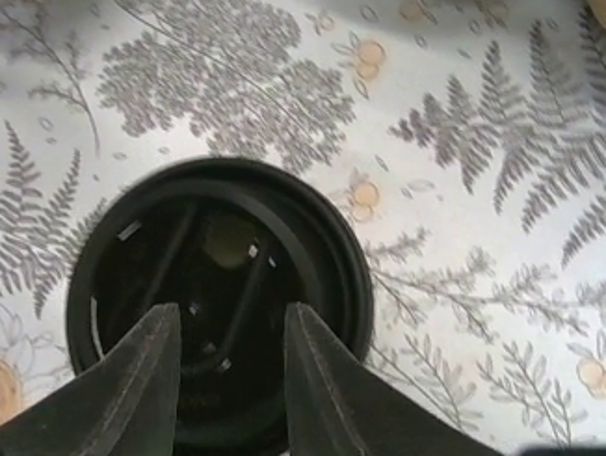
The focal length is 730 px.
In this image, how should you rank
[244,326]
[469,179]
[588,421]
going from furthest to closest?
1. [469,179]
2. [588,421]
3. [244,326]

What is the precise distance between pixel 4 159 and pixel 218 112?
0.108 meters

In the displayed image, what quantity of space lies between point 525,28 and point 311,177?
0.336ft

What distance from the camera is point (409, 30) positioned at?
30.6 cm

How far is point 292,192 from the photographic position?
0.655 feet

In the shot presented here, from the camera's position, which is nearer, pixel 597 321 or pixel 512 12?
pixel 597 321

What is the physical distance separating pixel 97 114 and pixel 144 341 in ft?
0.770

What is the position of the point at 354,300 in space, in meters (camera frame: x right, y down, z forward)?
(0.013, 0.019, 0.196)

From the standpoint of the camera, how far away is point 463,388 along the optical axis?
0.277 metres

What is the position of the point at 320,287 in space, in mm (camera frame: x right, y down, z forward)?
(4, 15, 188)

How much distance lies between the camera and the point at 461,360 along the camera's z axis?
279 millimetres

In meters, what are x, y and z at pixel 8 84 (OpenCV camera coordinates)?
(-0.143, -0.070, 0.344)

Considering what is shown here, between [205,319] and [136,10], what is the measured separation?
0.646 feet

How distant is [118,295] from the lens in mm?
205

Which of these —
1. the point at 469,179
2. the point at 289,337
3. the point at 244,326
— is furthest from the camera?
the point at 469,179

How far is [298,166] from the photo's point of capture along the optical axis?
1.002 ft

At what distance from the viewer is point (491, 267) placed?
283mm

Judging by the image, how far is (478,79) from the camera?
0.297 metres

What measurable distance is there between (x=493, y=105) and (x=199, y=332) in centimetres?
16.2

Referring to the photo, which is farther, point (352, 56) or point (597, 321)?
point (352, 56)

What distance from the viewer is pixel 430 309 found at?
28.4cm

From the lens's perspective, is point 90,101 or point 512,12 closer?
point 512,12
